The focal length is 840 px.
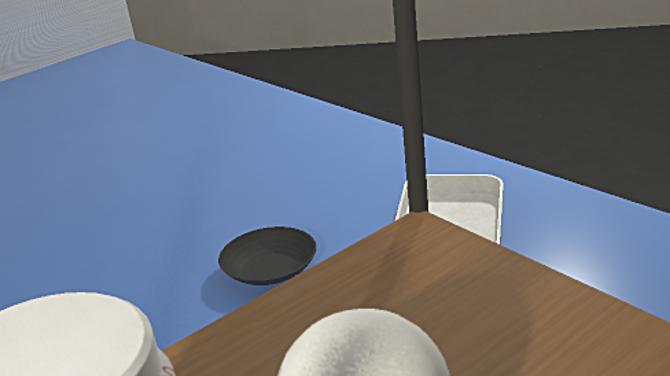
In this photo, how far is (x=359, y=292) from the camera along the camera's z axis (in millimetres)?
430

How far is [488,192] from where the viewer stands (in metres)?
1.143

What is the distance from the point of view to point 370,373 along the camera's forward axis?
28.5 centimetres

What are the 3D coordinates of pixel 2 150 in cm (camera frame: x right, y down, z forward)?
(-54.8, -6.1, 145.5)

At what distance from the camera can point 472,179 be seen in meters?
1.139

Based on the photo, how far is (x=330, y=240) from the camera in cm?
109.0

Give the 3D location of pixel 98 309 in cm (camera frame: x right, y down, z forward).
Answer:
(-7.2, 3.7, 26.4)

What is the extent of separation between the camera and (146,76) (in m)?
1.698

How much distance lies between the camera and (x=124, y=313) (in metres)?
0.260

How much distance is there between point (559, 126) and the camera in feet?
9.292

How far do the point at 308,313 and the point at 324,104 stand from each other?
108.2 centimetres

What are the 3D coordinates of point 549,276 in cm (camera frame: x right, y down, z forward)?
(11.0, 4.5, 42.3)

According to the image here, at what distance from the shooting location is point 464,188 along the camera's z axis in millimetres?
1148
